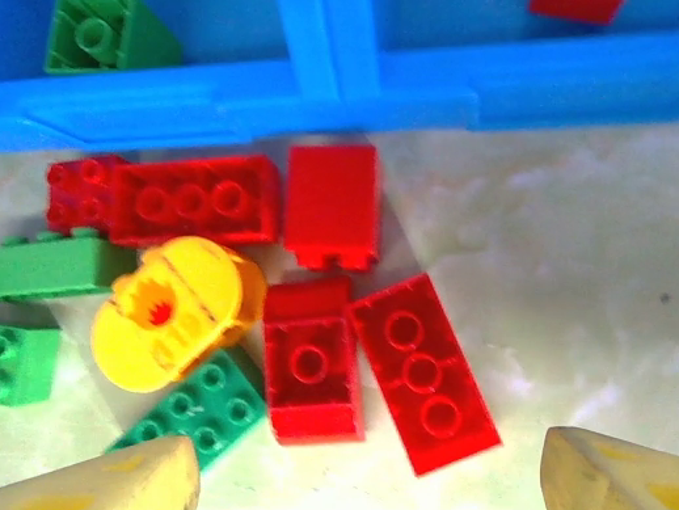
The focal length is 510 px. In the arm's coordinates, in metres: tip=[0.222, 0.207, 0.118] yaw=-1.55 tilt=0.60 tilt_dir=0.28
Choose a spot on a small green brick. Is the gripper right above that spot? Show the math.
Small green brick: at (55, 266)
Spot straight below the gripper: (413, 395)
Error right in the image ≈ -0.133 m
Error up in the image ≈ 0.051 m
Image right, in the arm's axes = (cos(yaw), sin(yaw)) = (cos(-1.55), sin(-1.55)) = (0.021, -1.000)
Image up, in the arm's axes = (-sin(yaw), cos(yaw)) = (1.000, 0.021)
Move = error right × image right + error up × image up = -0.133 × (0.021, -1.000) + 0.051 × (1.000, 0.021) = (0.048, 0.134) m
New position = tip + move = (0.222, 0.207) + (0.048, 0.134) = (0.270, 0.341) m
Distance to move = √(0.048² + 0.134²) = 0.142 m
Lined up (within 0.02 m)? 0.142 ≥ 0.02, so no
